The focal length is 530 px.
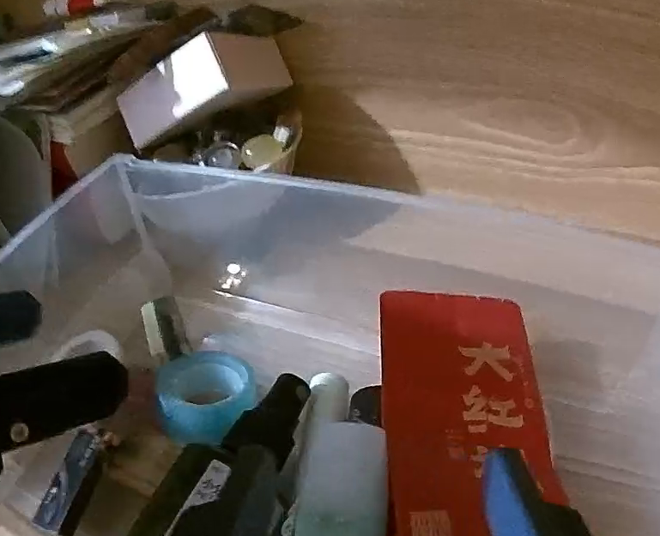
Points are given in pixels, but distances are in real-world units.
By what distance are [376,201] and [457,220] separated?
0.101ft

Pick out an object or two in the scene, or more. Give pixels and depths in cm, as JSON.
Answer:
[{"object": "red packet", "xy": [453, 448], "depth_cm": 14.4}, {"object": "pale green bottle", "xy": [339, 534], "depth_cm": 12.7}]

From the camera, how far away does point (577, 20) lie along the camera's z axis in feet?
0.729

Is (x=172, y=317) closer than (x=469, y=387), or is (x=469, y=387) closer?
(x=469, y=387)

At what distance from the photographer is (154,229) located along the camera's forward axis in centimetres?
26.6

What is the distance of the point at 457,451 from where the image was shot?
0.143 m

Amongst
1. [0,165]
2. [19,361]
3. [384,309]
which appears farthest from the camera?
[0,165]

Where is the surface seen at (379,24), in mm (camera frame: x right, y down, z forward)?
(25, -134, 268)

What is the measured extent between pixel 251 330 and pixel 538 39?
205mm

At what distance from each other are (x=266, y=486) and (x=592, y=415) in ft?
0.499

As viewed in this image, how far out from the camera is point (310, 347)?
239 millimetres

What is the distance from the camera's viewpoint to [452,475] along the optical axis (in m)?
0.137

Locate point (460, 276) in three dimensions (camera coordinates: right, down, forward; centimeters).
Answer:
(4.9, 0.3, 19.7)

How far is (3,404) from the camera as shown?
10.5 centimetres

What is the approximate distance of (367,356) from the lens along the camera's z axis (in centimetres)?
23.1

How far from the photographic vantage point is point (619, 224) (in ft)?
0.899

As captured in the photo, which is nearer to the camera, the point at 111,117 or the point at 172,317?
the point at 172,317

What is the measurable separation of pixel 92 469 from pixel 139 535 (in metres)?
0.056
